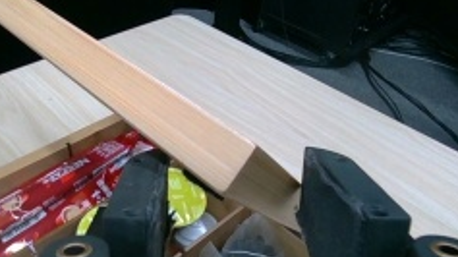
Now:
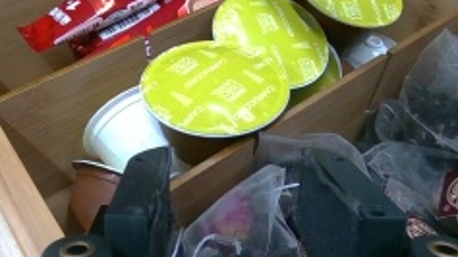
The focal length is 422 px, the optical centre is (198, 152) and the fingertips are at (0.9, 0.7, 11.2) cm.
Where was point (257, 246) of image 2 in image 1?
out of view
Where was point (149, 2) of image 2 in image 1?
[37, 212]
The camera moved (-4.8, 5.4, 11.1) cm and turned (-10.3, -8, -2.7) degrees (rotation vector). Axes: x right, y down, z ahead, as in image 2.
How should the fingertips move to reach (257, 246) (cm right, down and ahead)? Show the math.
Match in image 1: out of view, so can't triangulate
Depth: about 11.8 cm
Right of the camera = (x - centre x) * depth / focal length = (257 - 198) * 11.8 / 422 = 1.6 cm
Down from the camera = (y - centre y) * depth / focal length = (246 - 152) * 11.8 / 422 = 2.6 cm
From the fingertips = (right, down, depth) - fingertips = (1.6, 2.6, 11.8) - (0.9, 0.7, 11.2) = (0.7, 1.9, 0.6) cm
Would closing now pinch that exact spot? no
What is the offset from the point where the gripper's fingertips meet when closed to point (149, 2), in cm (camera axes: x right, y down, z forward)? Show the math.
Match in image 1: (37, 212)
Lens distortion: small
Without the rotation = (37, 212) rotated by (10.3, 8, 2.7) degrees = (102, 129)
Disparity in y = 129 - 2 = 127 px
Pixels from centre = 129 - 152 = -23 px
Depth = (focal length * move down - pixels from centre * move ahead) / disparity = (422 * 5.4 - (-23) * 11.1) / 127 = (2278.8 - (-255.3)) / 127 = 2534.1 / 127 = 20.0 cm
Right of the camera = (x - centre x) * depth / focal length = (149 - 198) * 20.0 / 422 = -2.3 cm
Down from the camera = (y - centre y) * depth / focal length = (2 - 152) * 20.0 / 422 = -7.1 cm
From the fingertips = (right, down, depth) - fingertips = (-2.3, -7.1, 20.0) - (0.9, 0.7, 11.2) = (-3.2, -7.8, 8.8) cm
Would closing now pinch that exact spot? no
